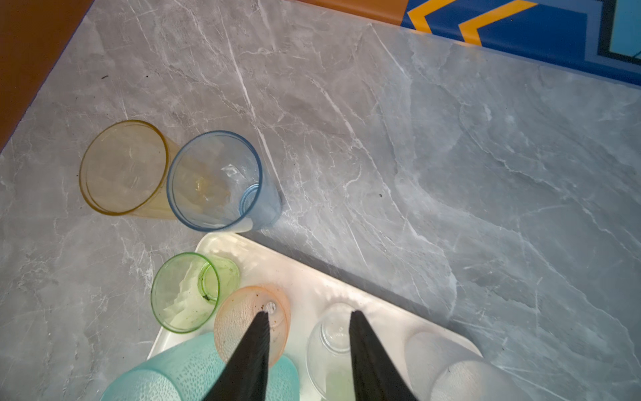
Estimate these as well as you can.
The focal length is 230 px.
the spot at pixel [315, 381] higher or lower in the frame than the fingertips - lower
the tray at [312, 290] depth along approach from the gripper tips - 14.8 cm
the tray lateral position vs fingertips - right by 0.2 cm
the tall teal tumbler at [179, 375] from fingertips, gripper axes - left by 11.1 cm / down by 12.5 cm / forward by 4.4 cm
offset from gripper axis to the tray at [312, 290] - right by 0.2 cm / down by 15.1 cm
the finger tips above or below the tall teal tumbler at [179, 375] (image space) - above
